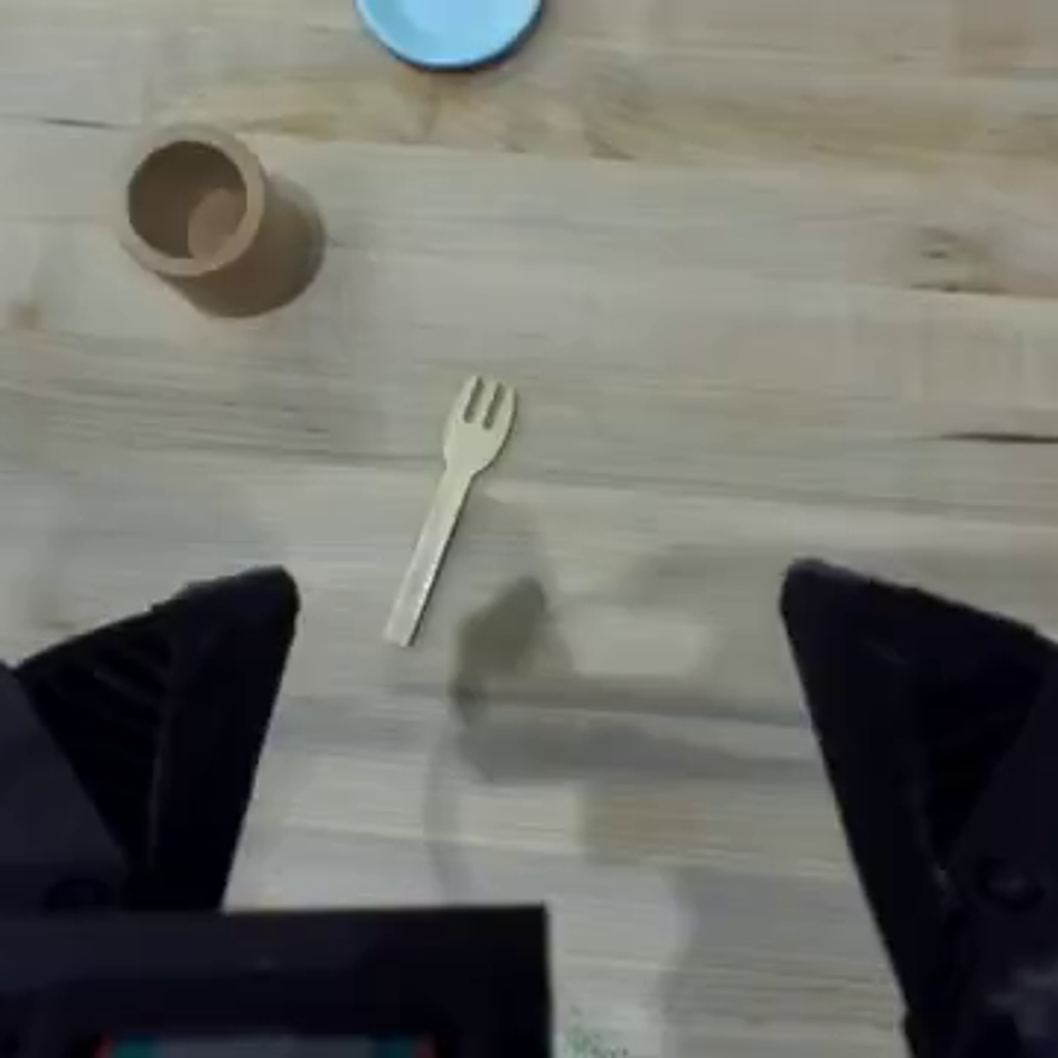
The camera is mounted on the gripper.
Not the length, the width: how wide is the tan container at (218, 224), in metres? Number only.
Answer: 0.052
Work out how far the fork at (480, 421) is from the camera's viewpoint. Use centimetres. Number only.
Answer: 43.4
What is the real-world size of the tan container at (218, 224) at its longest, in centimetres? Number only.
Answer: 7.9
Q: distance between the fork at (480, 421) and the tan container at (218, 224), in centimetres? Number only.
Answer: 13.1
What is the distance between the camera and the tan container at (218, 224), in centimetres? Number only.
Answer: 42.9
